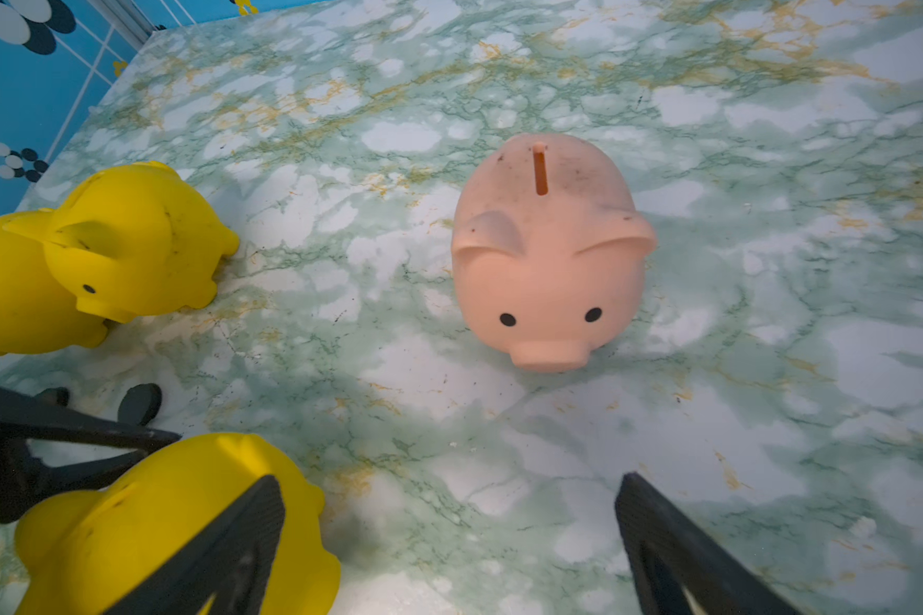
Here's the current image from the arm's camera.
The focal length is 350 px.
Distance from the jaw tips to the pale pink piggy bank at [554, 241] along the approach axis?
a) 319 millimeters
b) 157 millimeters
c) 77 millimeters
c
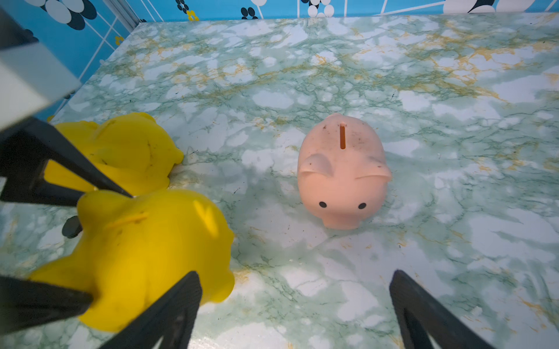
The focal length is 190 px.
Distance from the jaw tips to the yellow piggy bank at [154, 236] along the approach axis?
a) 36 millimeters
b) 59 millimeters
a
